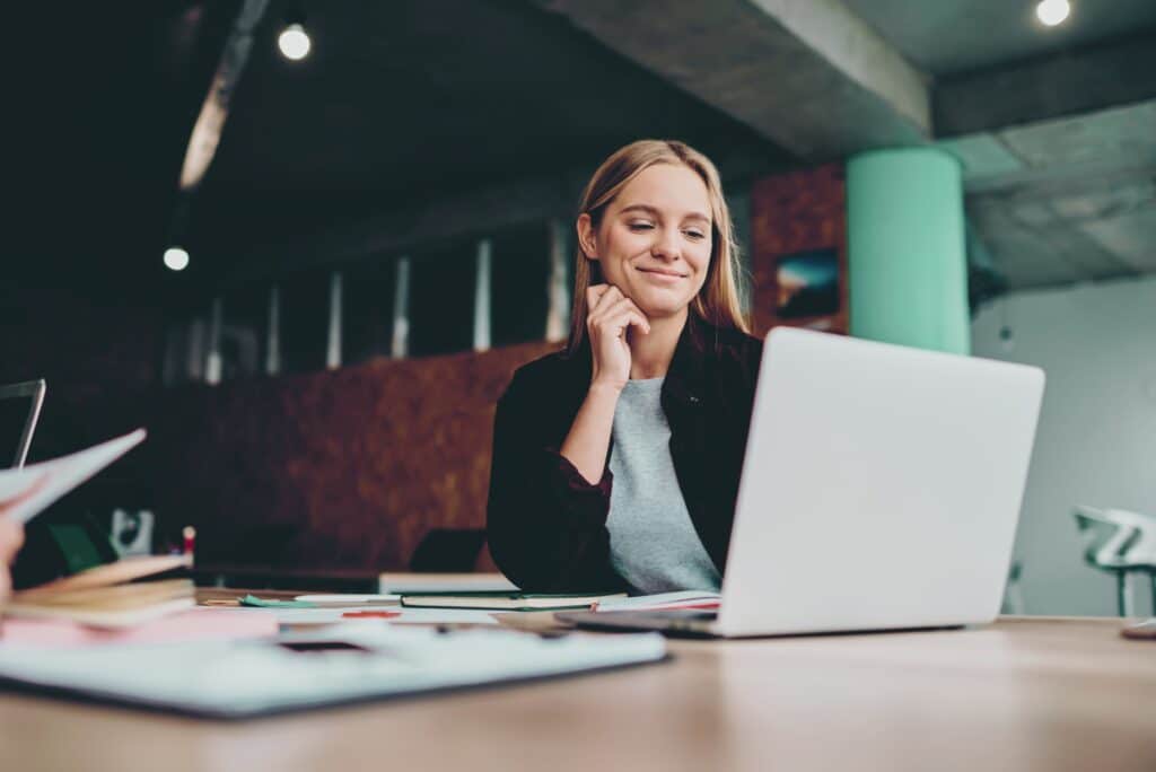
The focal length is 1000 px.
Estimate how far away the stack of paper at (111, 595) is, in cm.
62.6
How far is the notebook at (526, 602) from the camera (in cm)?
121.4
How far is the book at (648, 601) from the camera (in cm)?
116.6
